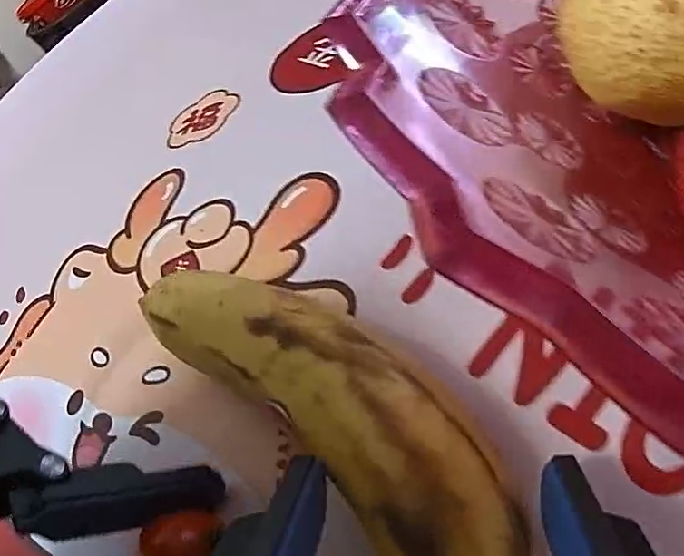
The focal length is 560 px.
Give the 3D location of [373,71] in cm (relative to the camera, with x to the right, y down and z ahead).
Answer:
(0.6, -4.5, 11.6)

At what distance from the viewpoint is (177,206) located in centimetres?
21.9

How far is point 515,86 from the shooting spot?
0.154 metres

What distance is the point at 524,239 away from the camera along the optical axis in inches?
3.50

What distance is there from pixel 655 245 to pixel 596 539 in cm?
8.2

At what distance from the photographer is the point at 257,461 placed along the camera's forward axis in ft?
0.494

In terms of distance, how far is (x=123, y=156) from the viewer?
0.840 feet

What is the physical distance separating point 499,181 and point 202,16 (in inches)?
10.94

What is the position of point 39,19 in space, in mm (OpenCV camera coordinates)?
(-706, -588, 1026)

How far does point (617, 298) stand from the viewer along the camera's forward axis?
0.278 ft

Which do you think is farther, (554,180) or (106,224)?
(106,224)

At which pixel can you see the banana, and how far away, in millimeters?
(376, 443), 109 millimeters

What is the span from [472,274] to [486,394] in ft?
0.225

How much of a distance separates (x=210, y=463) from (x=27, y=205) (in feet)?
0.669

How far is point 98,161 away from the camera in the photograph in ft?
0.864

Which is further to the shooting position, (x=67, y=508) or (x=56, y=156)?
(x=56, y=156)

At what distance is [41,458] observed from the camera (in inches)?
4.96

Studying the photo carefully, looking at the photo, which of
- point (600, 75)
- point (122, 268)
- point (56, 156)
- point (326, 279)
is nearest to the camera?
point (600, 75)
